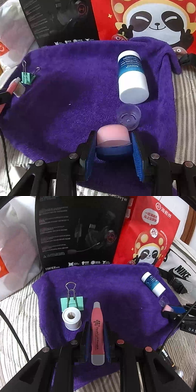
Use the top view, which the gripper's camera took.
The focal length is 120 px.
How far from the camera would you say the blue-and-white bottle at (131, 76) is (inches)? Around 5 in
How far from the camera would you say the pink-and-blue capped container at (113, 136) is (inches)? Around 4 in
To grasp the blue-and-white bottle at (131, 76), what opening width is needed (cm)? Around 3 cm
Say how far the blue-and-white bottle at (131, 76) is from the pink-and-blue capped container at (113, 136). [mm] Around 70 mm
